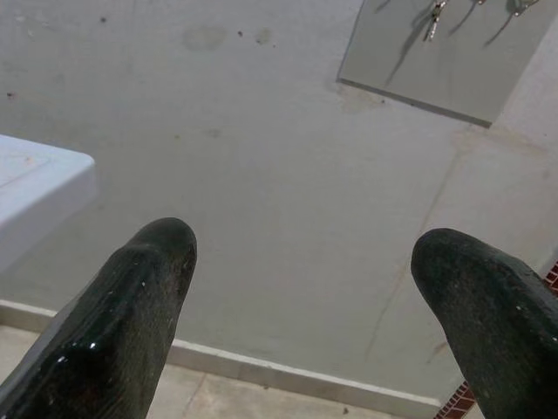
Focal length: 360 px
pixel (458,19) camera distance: 584 mm
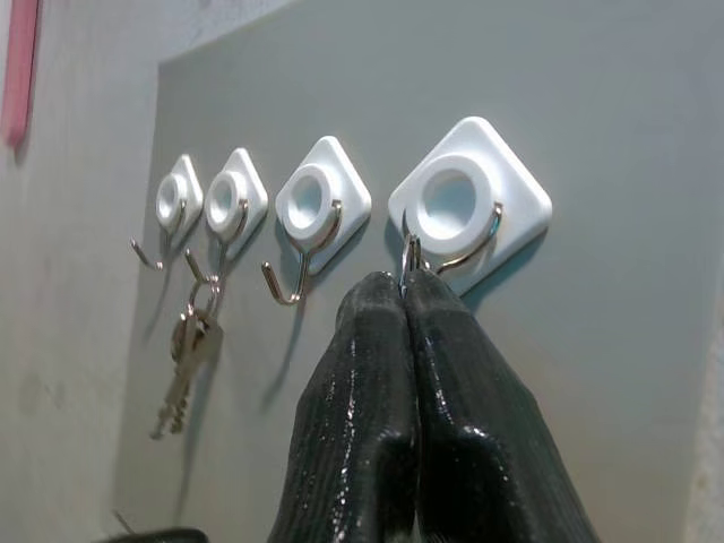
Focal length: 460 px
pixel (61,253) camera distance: 434 mm
